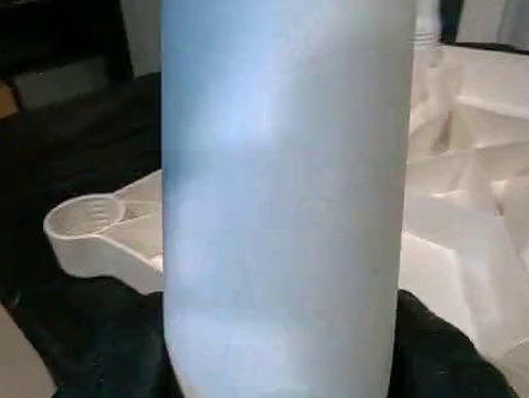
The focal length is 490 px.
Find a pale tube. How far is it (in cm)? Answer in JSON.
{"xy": [286, 77], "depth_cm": 6.8}
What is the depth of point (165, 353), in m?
0.085
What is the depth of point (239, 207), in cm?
7.3
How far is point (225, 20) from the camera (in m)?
0.069
